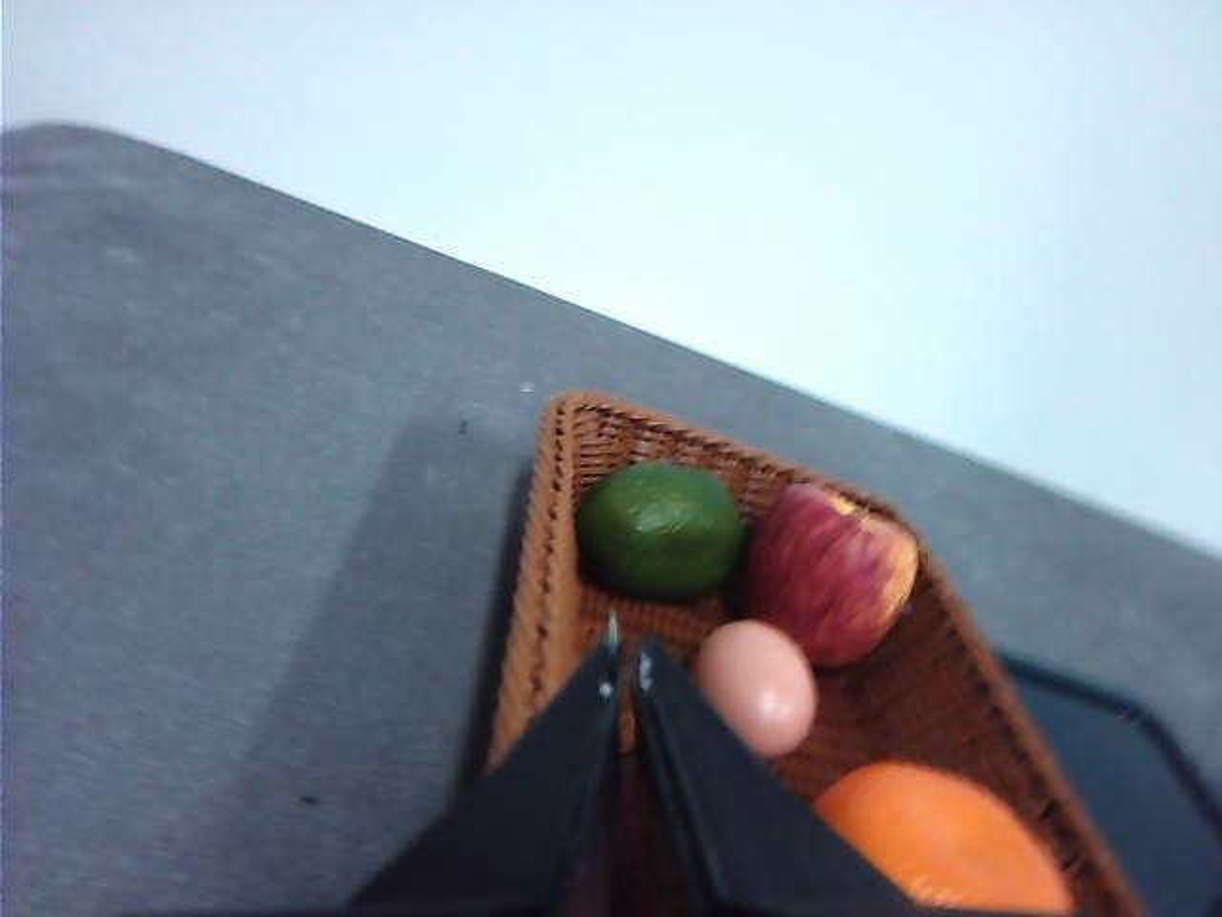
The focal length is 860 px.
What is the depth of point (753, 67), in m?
0.650
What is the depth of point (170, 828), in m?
0.228
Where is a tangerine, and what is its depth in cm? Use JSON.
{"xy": [944, 841], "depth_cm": 23.5}
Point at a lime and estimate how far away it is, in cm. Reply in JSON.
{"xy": [663, 530], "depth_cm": 35.2}
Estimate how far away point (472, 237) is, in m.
0.711
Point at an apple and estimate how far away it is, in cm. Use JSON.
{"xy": [827, 572], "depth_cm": 35.5}
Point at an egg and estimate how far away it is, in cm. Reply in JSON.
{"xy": [755, 688], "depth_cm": 30.0}
